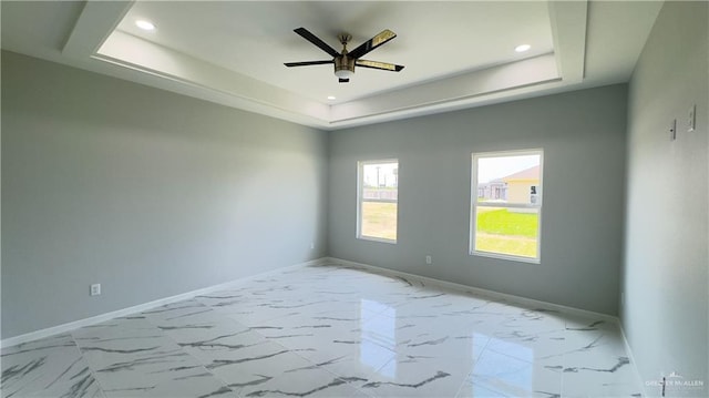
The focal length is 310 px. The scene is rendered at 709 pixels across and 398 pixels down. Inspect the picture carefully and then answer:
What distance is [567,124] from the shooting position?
3605 mm

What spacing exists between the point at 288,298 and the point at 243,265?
3.57ft

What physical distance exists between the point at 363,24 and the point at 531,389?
3.18 m

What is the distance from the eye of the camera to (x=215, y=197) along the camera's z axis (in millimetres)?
4289

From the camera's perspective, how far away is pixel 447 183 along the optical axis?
459cm

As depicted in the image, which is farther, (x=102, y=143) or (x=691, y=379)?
(x=102, y=143)

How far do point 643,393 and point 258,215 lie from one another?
181 inches

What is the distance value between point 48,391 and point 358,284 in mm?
3340

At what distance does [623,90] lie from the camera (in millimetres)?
3262

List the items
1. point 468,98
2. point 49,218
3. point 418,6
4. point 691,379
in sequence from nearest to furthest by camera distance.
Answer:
point 691,379 → point 418,6 → point 49,218 → point 468,98

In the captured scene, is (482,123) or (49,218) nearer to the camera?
(49,218)

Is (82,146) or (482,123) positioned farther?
(482,123)

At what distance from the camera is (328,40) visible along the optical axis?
299cm

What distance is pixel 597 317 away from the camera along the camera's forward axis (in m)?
3.42

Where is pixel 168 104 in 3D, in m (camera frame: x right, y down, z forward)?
(-2.28, -1.16, 3.76)

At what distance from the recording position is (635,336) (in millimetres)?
2510

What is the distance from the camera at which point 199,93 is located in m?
3.82

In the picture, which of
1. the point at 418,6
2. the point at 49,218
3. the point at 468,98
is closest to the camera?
the point at 418,6

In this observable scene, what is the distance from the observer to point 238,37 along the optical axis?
290cm

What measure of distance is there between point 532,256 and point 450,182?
1.45 m

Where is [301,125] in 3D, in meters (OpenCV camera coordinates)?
(-0.94, -1.31, 5.48)

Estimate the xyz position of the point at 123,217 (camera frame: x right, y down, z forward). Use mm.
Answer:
(-2582, 210, 3420)

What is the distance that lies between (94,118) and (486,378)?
4.42 metres
